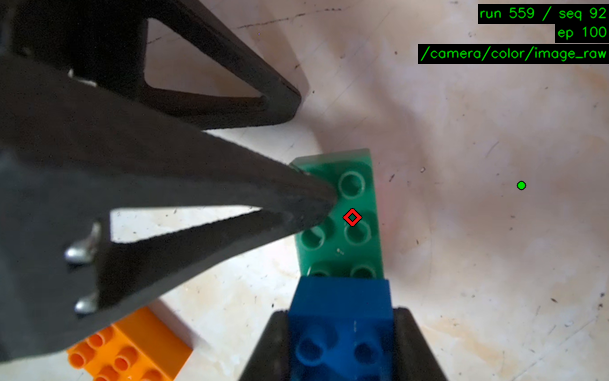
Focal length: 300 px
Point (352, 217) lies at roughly 10.7 centimeters from the camera.
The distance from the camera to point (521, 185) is 13.1 centimeters.
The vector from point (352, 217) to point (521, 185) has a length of 8.9 centimeters.
